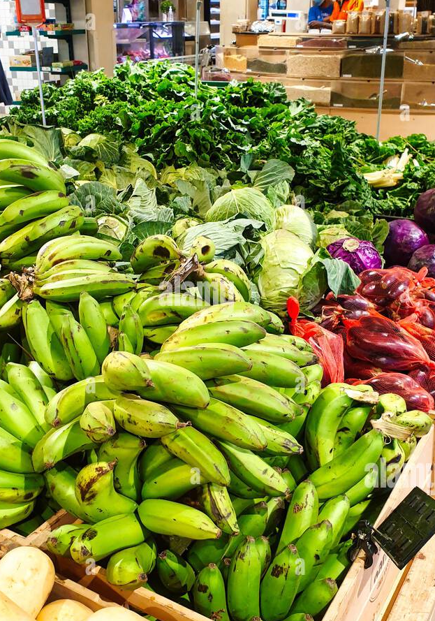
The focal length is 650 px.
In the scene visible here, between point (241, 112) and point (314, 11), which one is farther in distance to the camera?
point (314, 11)

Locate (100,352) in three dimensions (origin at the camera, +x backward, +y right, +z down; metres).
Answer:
(-1.45, -0.26, 0.09)

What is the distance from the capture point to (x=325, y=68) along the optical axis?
619 centimetres

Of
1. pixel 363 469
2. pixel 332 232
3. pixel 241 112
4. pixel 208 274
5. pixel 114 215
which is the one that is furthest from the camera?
pixel 241 112

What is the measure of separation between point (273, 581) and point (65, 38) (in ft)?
30.1

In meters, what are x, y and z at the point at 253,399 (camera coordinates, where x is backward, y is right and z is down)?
(-1.28, 0.07, 0.18)

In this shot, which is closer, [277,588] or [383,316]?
[277,588]

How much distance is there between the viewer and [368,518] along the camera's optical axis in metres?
1.41

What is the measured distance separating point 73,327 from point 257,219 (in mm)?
1313

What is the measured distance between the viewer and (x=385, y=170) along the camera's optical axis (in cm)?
398

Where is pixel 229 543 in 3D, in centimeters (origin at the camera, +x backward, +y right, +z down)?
(-126, 2, 45)

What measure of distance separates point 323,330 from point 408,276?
0.64m

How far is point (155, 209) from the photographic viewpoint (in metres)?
2.37

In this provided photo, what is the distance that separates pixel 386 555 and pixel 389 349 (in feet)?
2.59

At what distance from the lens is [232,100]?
4.20m

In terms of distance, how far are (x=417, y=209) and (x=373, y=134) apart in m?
2.84

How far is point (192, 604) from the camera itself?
4.18ft

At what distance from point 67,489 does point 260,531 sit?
39cm

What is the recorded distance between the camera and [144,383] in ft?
3.67

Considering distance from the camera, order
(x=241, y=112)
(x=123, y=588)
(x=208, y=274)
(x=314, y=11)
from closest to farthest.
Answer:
(x=123, y=588) < (x=208, y=274) < (x=241, y=112) < (x=314, y=11)

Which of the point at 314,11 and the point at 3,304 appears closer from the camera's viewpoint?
the point at 3,304

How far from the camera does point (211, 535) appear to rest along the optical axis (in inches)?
44.4

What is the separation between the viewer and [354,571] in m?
1.25
